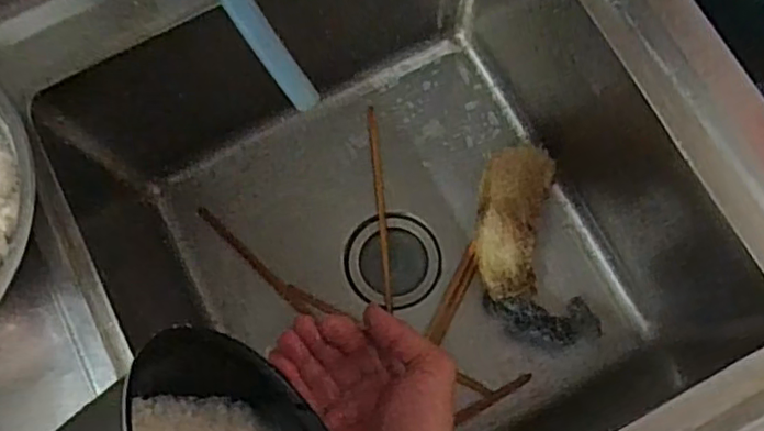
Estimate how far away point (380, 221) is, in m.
0.812
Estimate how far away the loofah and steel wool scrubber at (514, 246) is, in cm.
77.3
